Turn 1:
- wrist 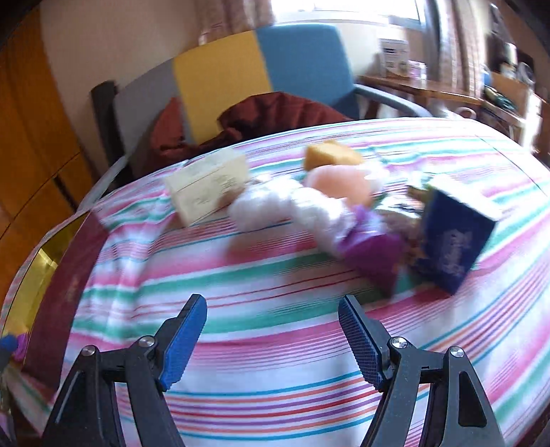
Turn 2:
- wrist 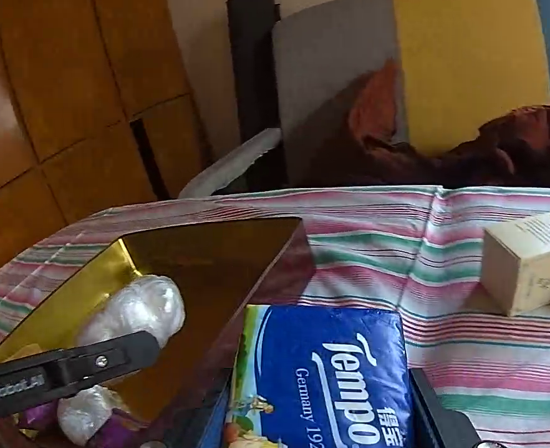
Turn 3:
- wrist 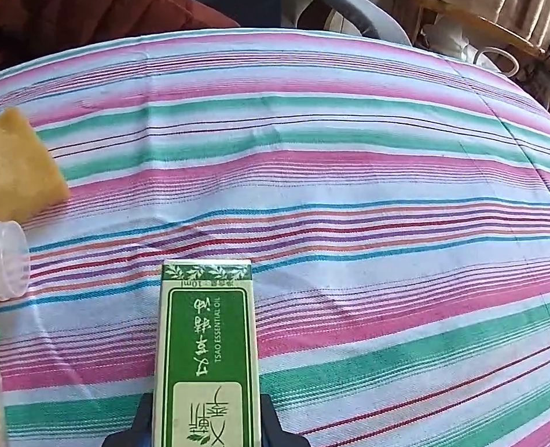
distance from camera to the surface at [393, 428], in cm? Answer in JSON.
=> {"estimate_cm": 11.6}
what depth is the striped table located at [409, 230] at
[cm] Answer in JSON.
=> {"estimate_cm": 18.0}
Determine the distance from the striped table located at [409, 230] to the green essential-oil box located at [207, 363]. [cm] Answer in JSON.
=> {"estimate_cm": 13.1}
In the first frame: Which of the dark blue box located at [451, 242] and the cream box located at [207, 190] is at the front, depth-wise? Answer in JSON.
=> {"estimate": "dark blue box"}
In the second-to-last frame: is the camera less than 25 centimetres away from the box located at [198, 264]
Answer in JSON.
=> {"estimate": false}
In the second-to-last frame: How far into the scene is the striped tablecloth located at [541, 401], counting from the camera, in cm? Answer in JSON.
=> {"estimate_cm": 16.4}
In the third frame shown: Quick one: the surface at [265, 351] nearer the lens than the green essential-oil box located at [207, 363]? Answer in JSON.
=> {"estimate": false}
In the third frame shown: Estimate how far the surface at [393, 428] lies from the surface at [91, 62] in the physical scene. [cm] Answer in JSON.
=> {"estimate_cm": 32.7}
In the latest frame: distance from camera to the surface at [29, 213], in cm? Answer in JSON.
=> {"estimate_cm": 14.7}
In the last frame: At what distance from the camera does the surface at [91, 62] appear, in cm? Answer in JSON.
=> {"estimate_cm": 25.6}
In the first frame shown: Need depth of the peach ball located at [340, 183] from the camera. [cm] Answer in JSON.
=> {"estimate_cm": 19.4}
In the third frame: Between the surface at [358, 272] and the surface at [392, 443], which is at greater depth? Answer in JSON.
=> {"estimate": "surface at [358, 272]"}
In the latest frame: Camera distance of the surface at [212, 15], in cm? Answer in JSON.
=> {"estimate_cm": 43.8}
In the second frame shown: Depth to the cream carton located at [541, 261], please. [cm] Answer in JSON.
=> {"estimate_cm": 21.1}
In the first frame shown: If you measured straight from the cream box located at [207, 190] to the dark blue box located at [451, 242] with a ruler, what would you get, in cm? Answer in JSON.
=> {"estimate_cm": 22.8}
